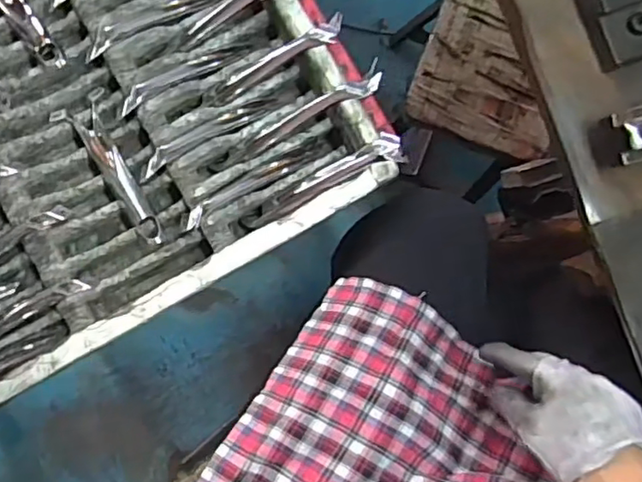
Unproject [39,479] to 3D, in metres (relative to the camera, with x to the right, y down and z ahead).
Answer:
(-0.559, 0.474, 1.142)

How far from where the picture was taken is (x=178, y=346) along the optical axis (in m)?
1.192

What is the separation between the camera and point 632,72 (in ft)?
1.735

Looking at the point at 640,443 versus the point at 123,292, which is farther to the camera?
the point at 123,292

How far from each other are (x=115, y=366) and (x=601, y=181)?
95.5 cm

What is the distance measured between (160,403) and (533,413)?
86.6 centimetres

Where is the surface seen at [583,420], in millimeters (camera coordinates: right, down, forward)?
(167, 117, 429)

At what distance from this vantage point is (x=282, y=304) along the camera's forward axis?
3.881ft

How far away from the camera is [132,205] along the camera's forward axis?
0.603 metres

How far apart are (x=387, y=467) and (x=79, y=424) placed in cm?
85.2

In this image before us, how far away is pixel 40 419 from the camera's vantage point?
1.148 m

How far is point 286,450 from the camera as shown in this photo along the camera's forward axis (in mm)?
511

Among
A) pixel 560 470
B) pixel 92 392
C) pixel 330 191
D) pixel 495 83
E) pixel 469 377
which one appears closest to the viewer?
pixel 560 470

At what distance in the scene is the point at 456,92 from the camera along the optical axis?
0.915 m

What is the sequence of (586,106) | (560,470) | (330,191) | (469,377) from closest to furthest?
(560,470) < (586,106) < (469,377) < (330,191)

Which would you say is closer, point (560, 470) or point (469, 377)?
point (560, 470)

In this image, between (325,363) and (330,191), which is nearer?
(325,363)

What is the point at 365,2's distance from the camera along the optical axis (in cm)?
128.0

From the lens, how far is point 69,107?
629 mm

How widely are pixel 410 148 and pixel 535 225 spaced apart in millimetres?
394

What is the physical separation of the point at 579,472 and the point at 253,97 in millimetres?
440

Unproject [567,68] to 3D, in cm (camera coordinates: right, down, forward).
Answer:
(19.5, -14.0, 52.2)

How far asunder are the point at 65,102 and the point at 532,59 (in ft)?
1.478
